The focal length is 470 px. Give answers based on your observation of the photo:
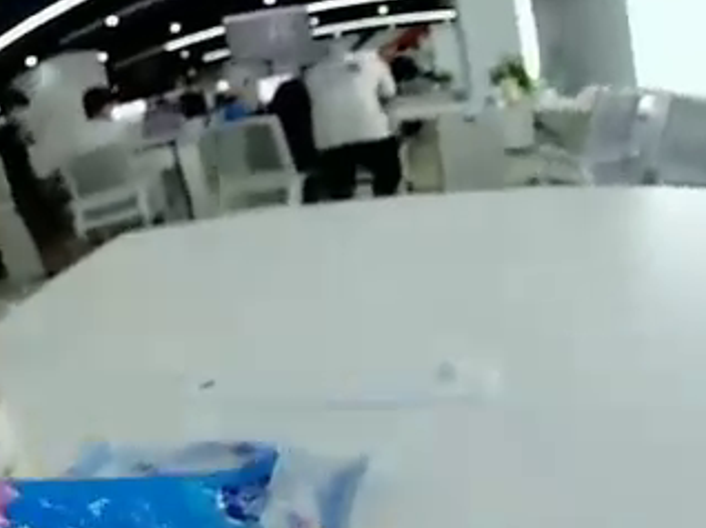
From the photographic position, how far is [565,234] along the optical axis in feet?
1.985

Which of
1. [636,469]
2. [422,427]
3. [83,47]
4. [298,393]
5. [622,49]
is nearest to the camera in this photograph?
[636,469]

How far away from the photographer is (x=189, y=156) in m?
3.529

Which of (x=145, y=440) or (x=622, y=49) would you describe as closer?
(x=145, y=440)

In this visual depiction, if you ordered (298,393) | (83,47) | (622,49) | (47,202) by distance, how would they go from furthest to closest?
1. (83,47)
2. (622,49)
3. (47,202)
4. (298,393)

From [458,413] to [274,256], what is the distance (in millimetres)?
430

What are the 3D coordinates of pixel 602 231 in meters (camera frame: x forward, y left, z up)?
(0.602, -0.353, 0.055)

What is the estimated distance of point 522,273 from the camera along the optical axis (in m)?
0.504

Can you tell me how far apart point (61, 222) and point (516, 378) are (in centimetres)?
344.0

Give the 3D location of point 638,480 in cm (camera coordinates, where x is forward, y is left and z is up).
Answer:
(22.1, -17.4, -11.9)

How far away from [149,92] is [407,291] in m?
3.312

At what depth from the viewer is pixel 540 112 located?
2800 mm

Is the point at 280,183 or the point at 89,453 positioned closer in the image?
the point at 89,453

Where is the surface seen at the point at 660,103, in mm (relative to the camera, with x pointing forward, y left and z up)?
(1747, -1417, 779)

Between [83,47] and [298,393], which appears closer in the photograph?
[298,393]

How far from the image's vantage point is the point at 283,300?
52.8cm

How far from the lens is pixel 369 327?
17.31 inches

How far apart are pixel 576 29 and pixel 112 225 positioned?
4831mm

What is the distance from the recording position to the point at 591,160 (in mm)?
2105

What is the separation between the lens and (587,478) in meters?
0.233

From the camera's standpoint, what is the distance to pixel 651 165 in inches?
71.24

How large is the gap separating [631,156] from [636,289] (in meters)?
1.962

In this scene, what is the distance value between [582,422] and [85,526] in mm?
293
